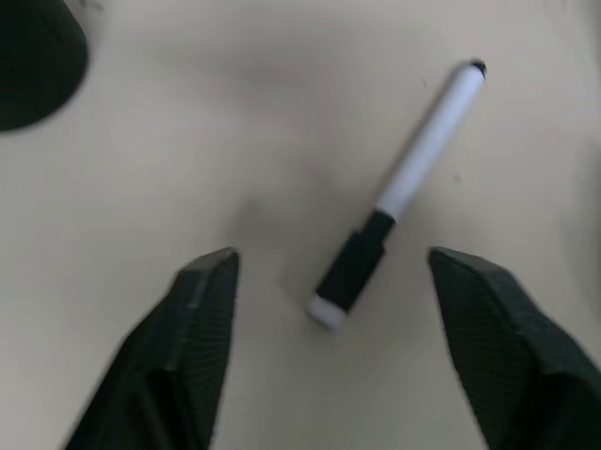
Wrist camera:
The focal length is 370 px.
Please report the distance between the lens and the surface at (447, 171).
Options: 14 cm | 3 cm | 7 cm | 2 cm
14 cm
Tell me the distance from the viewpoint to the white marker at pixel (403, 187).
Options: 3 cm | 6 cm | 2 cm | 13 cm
13 cm
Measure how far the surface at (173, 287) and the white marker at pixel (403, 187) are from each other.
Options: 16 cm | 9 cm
9 cm
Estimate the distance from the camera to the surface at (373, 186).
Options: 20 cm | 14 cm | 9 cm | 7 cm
14 cm
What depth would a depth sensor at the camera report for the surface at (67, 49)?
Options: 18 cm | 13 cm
13 cm
